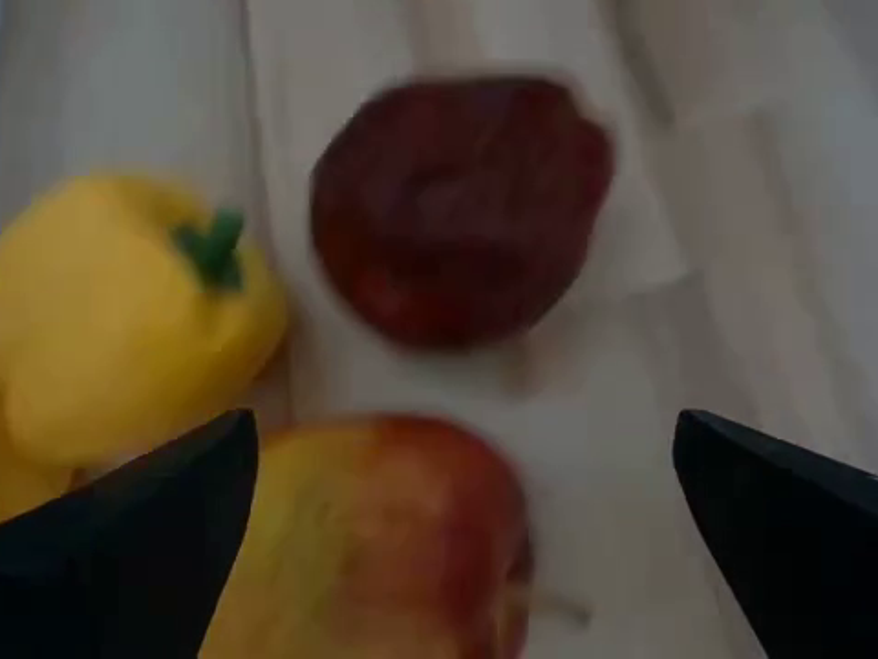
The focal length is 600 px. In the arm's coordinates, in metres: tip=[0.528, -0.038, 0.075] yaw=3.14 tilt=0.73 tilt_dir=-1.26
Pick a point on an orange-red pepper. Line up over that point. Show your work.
Orange-red pepper: pixel (377, 539)
Going straight down, the gripper lands at: (494, 451)
Offset right in the image ~ -0.020 m
Offset up in the image ~ -0.018 m
Image right, in the arm's axes = (cos(yaw), sin(yaw)) = (cos(3.14), sin(3.14)) = (-1.000, 0.002)
Image up, in the arm's axes = (-sin(yaw), cos(yaw)) = (-0.002, -1.000)
Move = offset right * image right + offset up * image up = -0.020 * (-1.000, 0.002) + (-0.018) * (-0.002, -1.000) = (0.020, 0.018) m
Target = tip + move = (0.528, -0.038) + (0.020, 0.018) = (0.548, -0.020) m
Length of the move = sqrt(0.020**2 + 0.018**2) = 0.027 m
Lined up before the move (within 0.02 m)? 0.027 >= 0.02, so no
